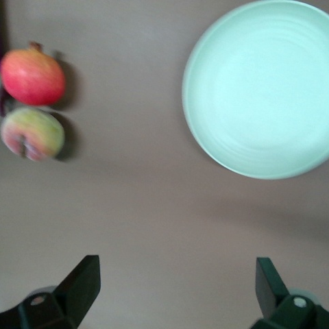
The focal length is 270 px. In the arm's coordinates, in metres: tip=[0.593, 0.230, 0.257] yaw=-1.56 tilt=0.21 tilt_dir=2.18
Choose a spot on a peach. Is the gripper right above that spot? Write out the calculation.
Peach: at (33, 133)
Where the gripper would land: (217, 166)
Gap right in the picture ≈ -0.260 m
Gap up in the picture ≈ 0.055 m
Picture right, in the arm's axes = (cos(yaw), sin(yaw)) = (cos(-1.56), sin(-1.56)) = (0.011, -1.000)
Picture up, in the arm's axes = (-sin(yaw), cos(yaw)) = (1.000, 0.011)
Move = gap right × picture right + gap up × picture up = -0.260 × (0.011, -1.000) + 0.055 × (1.000, 0.011) = (0.052, 0.261) m
Goal = tip + move = (0.593, 0.230) + (0.052, 0.261) = (0.645, 0.491) m
Distance to move = √(0.052² + 0.261²) = 0.266 m
Lined up (within 0.02 m)? 0.266 ≥ 0.02, so no
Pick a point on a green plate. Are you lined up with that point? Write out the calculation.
Green plate: at (273, 86)
Where the gripper would land: (217, 166)
Gap right in the picture ≈ 0.076 m
Gap up in the picture ≈ 0.117 m
Picture right, in the arm's axes = (cos(yaw), sin(yaw)) = (cos(-1.56), sin(-1.56)) = (0.011, -1.000)
Picture up, in the arm's axes = (-sin(yaw), cos(yaw)) = (1.000, 0.011)
Move = gap right × picture right + gap up × picture up = 0.076 × (0.011, -1.000) + 0.117 × (1.000, 0.011) = (0.118, -0.075) m
Goal = tip + move = (0.593, 0.230) + (0.118, -0.075) = (0.711, 0.155) m
Distance to move = √(0.118² + (-0.075)²) = 0.140 m
Lined up (within 0.02 m)? 0.140 ≥ 0.02, so no
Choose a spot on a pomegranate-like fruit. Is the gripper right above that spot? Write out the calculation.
Pomegranate-like fruit: at (33, 77)
Where the gripper would land: (217, 166)
Gap right in the picture ≈ -0.247 m
Gap up in the picture ≈ 0.133 m
Picture right, in the arm's axes = (cos(yaw), sin(yaw)) = (cos(-1.56), sin(-1.56)) = (0.011, -1.000)
Picture up, in the arm's axes = (-sin(yaw), cos(yaw)) = (1.000, 0.011)
Move = gap right × picture right + gap up × picture up = -0.247 × (0.011, -1.000) + 0.133 × (1.000, 0.011) = (0.130, 0.248) m
Goal = tip + move = (0.593, 0.230) + (0.130, 0.248) = (0.723, 0.478) m
Distance to move = √(0.130² + 0.248²) = 0.280 m
Lined up (within 0.02 m)? 0.280 ≥ 0.02, so no
